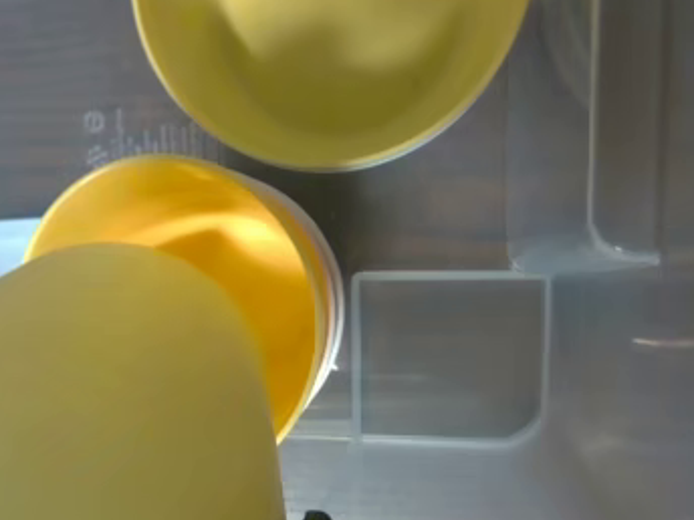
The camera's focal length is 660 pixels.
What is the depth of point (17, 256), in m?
0.29
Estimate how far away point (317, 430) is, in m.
0.28
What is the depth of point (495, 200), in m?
0.25
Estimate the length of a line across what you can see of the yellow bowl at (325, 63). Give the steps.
True size: about 10.2 cm
Opposite edges: (154, 67), (497, 67)
Size in pixels = 497 - 154 = 343 px
